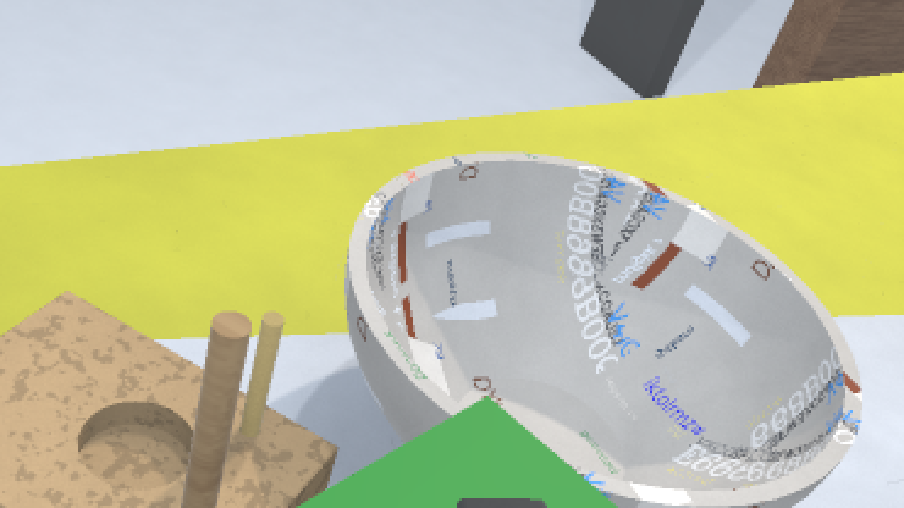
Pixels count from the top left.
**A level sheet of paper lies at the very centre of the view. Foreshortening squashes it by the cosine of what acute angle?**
55 deg.

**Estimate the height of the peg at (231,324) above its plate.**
6.0 centimeters.

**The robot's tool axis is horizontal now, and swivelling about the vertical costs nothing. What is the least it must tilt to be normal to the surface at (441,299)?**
42 deg.

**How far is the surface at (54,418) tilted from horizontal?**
0 deg.

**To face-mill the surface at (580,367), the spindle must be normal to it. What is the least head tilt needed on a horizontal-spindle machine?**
54 deg.

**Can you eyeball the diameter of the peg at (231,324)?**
0.7 centimeters.

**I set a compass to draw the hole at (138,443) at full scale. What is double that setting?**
2.7 centimeters.

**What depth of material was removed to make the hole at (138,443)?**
0.8 centimeters.

